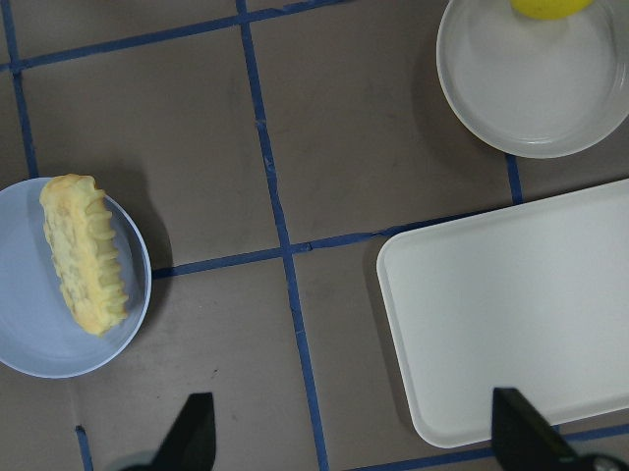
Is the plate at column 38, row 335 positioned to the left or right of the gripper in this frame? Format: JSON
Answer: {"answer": "left"}
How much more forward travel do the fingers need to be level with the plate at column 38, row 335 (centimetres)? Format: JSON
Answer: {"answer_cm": 30.7}
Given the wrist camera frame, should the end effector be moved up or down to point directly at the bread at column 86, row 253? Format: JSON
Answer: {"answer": "up"}
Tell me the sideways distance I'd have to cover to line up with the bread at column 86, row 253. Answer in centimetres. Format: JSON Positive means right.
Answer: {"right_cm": -21.9}
